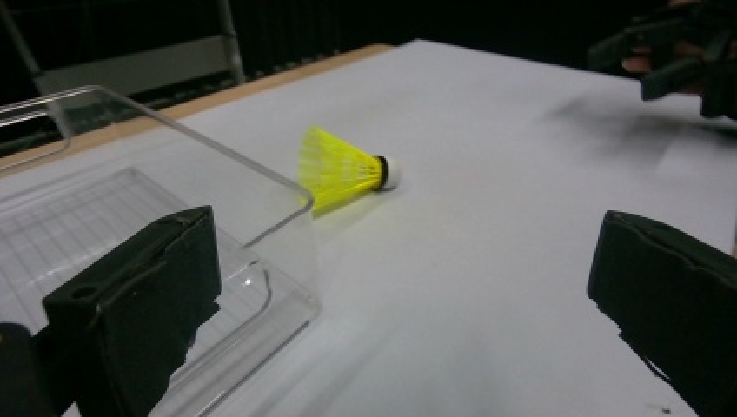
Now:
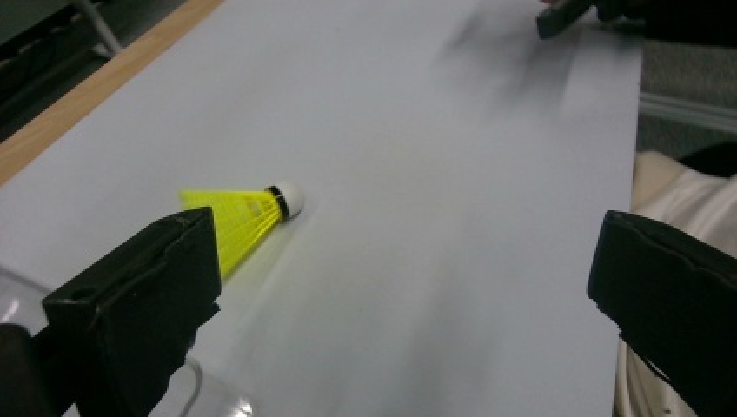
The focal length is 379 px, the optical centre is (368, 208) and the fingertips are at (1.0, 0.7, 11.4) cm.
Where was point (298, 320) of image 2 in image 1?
[373, 259]
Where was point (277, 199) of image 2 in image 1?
[382, 166]
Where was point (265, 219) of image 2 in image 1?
[366, 181]
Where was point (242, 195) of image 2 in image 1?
[357, 153]
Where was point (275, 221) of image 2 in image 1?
[372, 186]
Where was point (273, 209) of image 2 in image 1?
[375, 176]
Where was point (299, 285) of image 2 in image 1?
[381, 236]
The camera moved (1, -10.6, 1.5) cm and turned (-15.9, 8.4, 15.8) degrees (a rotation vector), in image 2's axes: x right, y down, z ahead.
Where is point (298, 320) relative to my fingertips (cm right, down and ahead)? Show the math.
In image 1: (373, 259)
Lens distortion: small
Corrected for the turn = (373, 259) rotated by (15.9, -8.4, -15.8) degrees = (317, 159)
Shift in y = 159 − 320 = -161 px
Pixels from centre = 159 − 208 = -49 px
Depth = (focal length × move down − pixels from centre × move ahead) / shift = (379 × (-10.6) − (-49) × 1.5) / (-161) = (-4017.4 − (-73.5)) / (-161) = -3943.9 / (-161) = 24.5 cm
Right of the camera = (x − centre x) × depth / focal length = (298 − 368) × 24.5 / 379 = -4.5 cm
Down from the camera = (y − centre y) × depth / focal length = (320 − 208) × 24.5 / 379 = 7.2 cm
Offset = (right, down, depth) − fingertips = (-4.5, 7.2, 24.5) − (1.0, 0.7, 11.4) = (-5.5, 6.5, 13.1) cm
Between the fingers? no
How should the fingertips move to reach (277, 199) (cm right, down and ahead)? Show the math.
In image 1: (382, 166)
Lens distortion: small
Corrected for the turn = (382, 166) rotated by (15.9, -8.4, -15.8) degrees = (297, 59)
Shift in y = 59 − 199 = -140 px
Pixels from centre = 59 − 208 = -149 px
Depth = (focal length × move down − pixels from centre × move ahead) / shift = (379 × (-10.6) − (-149) × 1.5) / (-140) = (-4017.4 − (-223.5)) / (-140) = -3793.9 / (-140) = 27.1 cm
Right of the camera = (x − centre x) × depth / focal length = (277 − 368) × 27.1 / 379 = -6.5 cm
Down from the camera = (y − centre y) × depth / focal length = (199 − 208) × 27.1 / 379 = -0.6 cm
Offset = (right, down, depth) − fingertips = (-6.5, -0.6, 27.1) − (1.0, 0.7, 11.4) = (-7.5, -1.3, 15.7) cm
Between the fingers? no
